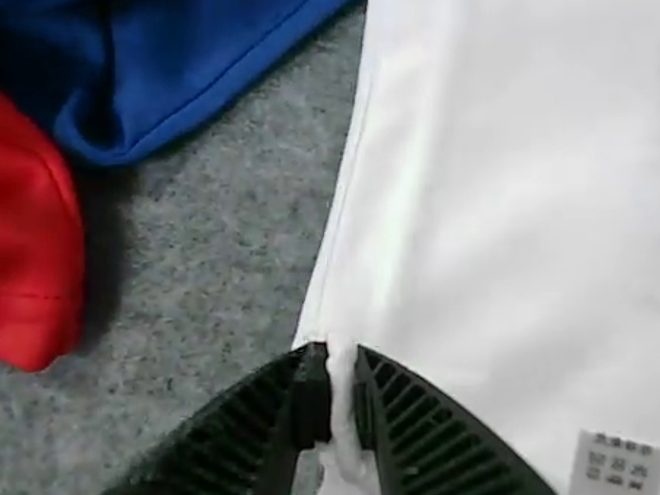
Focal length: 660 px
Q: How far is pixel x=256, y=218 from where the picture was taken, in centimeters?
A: ~16.8cm
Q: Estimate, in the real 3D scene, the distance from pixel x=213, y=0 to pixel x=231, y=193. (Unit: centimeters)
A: ~4.9cm
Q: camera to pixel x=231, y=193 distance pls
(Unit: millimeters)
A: ~170mm
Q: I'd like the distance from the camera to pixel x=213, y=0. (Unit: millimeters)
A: ~169mm
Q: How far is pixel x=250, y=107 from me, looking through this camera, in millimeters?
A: ~171mm
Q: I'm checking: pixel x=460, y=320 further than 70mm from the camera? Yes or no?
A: yes
